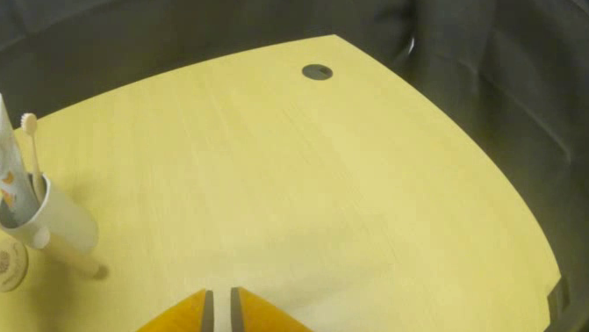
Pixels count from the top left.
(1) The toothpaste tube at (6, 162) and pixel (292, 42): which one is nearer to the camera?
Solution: toothpaste tube at (6, 162)
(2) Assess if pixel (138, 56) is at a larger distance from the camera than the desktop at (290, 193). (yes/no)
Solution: yes
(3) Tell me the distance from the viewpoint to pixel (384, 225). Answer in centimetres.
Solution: 28.4
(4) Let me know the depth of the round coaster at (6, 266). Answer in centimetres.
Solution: 19.0
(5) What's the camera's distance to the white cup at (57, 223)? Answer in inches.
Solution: 7.3
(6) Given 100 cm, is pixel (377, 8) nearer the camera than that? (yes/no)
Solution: yes
